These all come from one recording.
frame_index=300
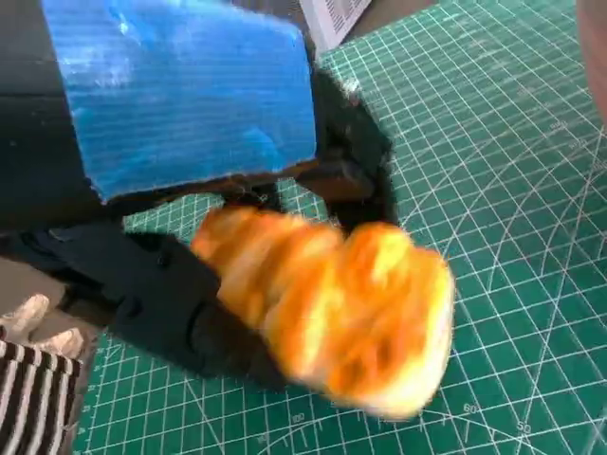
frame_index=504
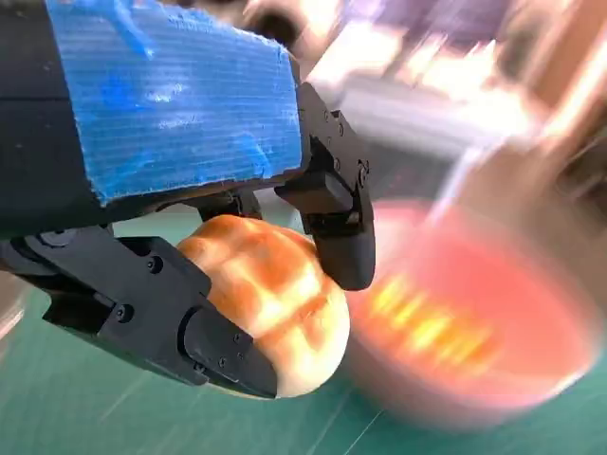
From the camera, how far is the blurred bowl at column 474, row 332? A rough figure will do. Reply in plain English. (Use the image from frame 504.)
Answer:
From the lens, the blurred bowl at column 474, row 332 is about 0.30m away.
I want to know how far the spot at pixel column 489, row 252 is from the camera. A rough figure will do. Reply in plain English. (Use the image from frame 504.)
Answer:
The distance from the camera to the spot at pixel column 489, row 252 is 0.33m.
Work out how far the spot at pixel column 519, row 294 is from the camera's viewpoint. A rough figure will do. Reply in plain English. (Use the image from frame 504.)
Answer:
The spot at pixel column 519, row 294 lies at roughly 0.31m from the camera.
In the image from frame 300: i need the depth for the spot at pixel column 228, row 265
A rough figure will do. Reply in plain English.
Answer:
Measured from the camera, the spot at pixel column 228, row 265 is 0.08m away.
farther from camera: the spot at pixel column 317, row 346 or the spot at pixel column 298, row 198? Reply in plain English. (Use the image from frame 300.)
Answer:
As for the spot at pixel column 317, row 346 and the spot at pixel column 298, row 198, the farther away is the spot at pixel column 298, row 198.
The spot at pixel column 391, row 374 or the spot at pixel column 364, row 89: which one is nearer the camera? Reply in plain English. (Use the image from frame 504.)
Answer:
Comparing the spot at pixel column 391, row 374 and the spot at pixel column 364, row 89, the smaller distance from the camera belongs to the spot at pixel column 391, row 374.
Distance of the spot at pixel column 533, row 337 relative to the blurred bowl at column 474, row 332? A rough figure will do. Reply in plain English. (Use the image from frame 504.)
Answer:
Going straight from the blurred bowl at column 474, row 332 to the spot at pixel column 533, row 337 covers 0.04m.
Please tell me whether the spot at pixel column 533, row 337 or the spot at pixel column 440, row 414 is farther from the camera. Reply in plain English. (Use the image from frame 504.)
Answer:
Checking the spot at pixel column 533, row 337 against the spot at pixel column 440, row 414, the farther from the camera turns out to be the spot at pixel column 533, row 337.
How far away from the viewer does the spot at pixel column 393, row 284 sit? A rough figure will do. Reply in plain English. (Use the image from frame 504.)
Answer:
The estimated depth of the spot at pixel column 393, row 284 from the camera is 0.32m.
